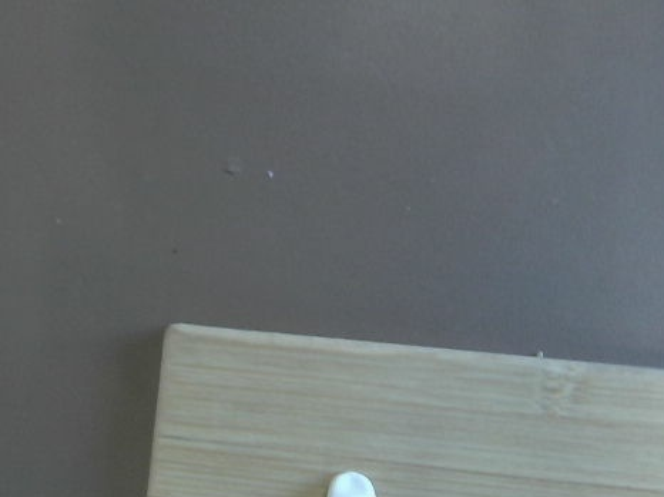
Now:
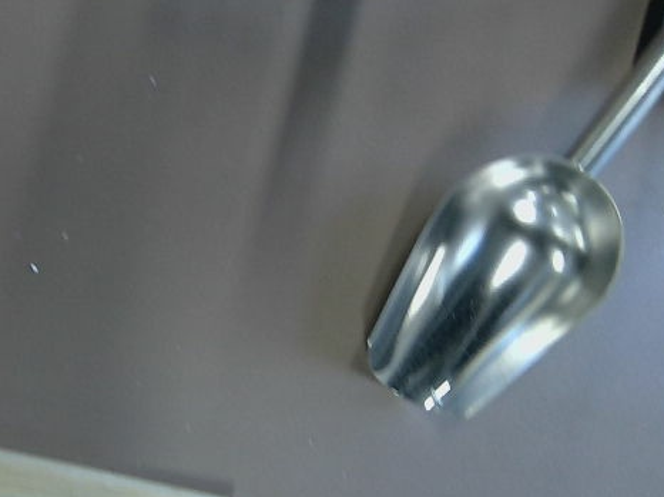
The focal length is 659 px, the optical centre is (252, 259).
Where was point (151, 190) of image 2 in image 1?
out of view
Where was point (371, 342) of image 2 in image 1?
out of view
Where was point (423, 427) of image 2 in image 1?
out of view
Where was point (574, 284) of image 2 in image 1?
out of view
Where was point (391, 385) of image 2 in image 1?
out of view
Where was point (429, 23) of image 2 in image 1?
out of view
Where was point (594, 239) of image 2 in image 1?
out of view
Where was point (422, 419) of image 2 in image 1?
out of view
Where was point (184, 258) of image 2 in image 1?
out of view
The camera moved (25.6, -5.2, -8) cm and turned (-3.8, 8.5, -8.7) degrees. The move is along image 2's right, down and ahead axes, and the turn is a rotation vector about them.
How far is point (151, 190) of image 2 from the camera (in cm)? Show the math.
In image 1: out of view, so can't triangulate
Depth: about 35.4 cm
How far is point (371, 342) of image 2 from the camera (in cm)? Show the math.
In image 1: out of view, so can't triangulate
Depth: about 34.3 cm
